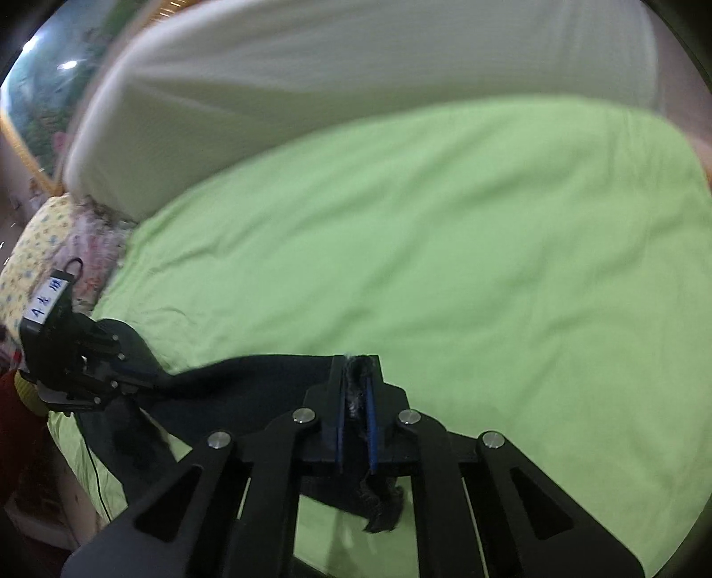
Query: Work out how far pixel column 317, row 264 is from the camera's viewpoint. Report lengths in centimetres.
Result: Estimated at 20.6 centimetres.
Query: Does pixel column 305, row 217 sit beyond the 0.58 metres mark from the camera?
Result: No.
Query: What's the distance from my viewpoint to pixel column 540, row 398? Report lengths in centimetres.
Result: 13.1 centimetres from the camera.
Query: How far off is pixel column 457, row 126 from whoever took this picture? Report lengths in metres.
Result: It's 0.214 metres away.
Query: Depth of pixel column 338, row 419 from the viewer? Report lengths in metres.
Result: Estimated at 0.083 metres.
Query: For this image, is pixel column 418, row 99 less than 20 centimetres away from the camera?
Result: No.
